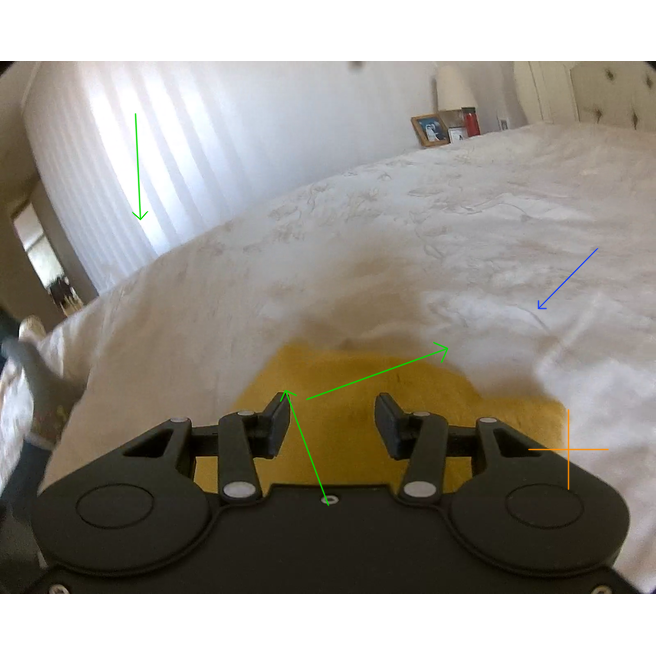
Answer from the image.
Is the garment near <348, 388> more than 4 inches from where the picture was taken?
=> Yes.
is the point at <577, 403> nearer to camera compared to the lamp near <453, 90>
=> Yes.
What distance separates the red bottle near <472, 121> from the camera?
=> 35.8 inches.
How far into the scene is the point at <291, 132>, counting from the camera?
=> 42.1 inches.
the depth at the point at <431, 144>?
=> 47.1 inches.
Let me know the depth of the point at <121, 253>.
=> 45.2 inches.
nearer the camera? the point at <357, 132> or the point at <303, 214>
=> The point at <303, 214>.
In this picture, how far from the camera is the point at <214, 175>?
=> 41.6 inches.
